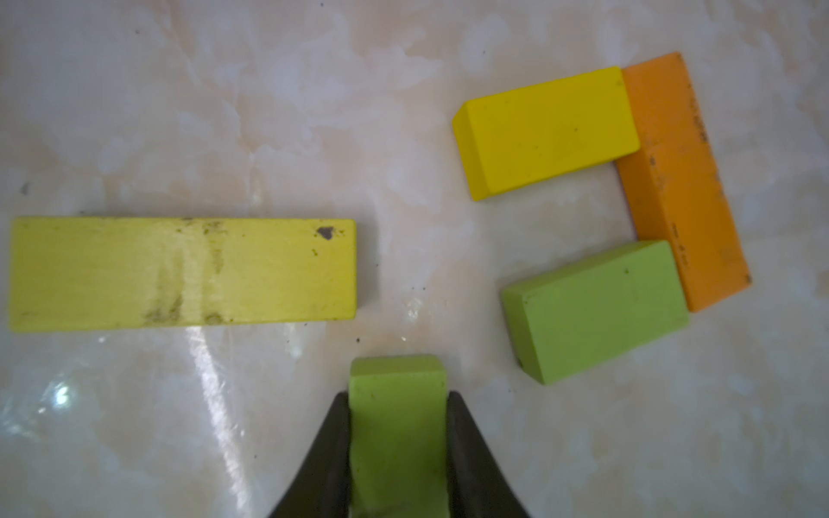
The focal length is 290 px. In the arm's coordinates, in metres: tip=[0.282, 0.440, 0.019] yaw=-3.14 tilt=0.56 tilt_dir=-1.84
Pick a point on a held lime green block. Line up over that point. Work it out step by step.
Held lime green block: pixel (397, 431)
Where the gripper would land: (408, 416)
Offset right in the image ≈ -0.005 m
Offset up in the image ≈ 0.001 m
Image right, in the arm's axes = (cos(yaw), sin(yaw)) = (cos(-3.14), sin(-3.14)) = (-1.000, -0.002)
Image up, in the arm's axes = (-sin(yaw), cos(yaw)) = (0.002, -1.000)
Move = offset right * image right + offset up * image up = -0.005 * (-1.000, -0.002) + 0.001 * (0.002, -1.000) = (0.005, -0.001) m
New position = tip + move = (0.282, 0.440) + (0.005, -0.001) = (0.287, 0.439) m
Distance to move = sqrt(0.005^2 + (-0.001)^2) = 0.005 m
Lined up to begin with (within 0.02 m)? 0.005 < 0.02, so yes
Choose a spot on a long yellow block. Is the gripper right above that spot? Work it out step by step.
Long yellow block: pixel (182, 273)
Where the gripper would land: (408, 416)
Offset right in the image ≈ -0.065 m
Offset up in the image ≈ 0.043 m
Image right, in the arm's axes = (cos(yaw), sin(yaw)) = (cos(-3.14), sin(-3.14)) = (-1.000, -0.002)
Image up, in the arm's axes = (-sin(yaw), cos(yaw)) = (0.002, -1.000)
Move = offset right * image right + offset up * image up = -0.065 * (-1.000, -0.002) + 0.043 * (0.002, -1.000) = (0.065, -0.043) m
New position = tip + move = (0.282, 0.440) + (0.065, -0.043) = (0.347, 0.397) m
Distance to move = sqrt(0.065^2 + (-0.043)^2) = 0.078 m
Lined up (within 0.02 m)? 0.078 >= 0.02, so no
